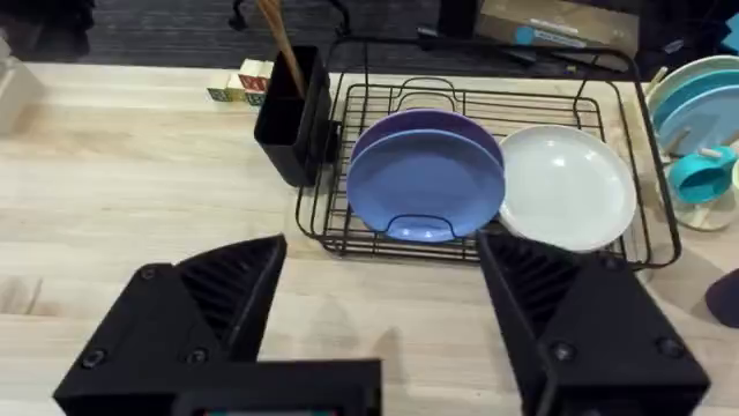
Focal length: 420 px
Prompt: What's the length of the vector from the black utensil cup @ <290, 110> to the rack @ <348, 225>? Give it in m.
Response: Around 0.164 m, point to point.

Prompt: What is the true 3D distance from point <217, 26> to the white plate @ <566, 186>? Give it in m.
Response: ~1.961 m

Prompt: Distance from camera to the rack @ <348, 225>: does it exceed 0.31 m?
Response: yes

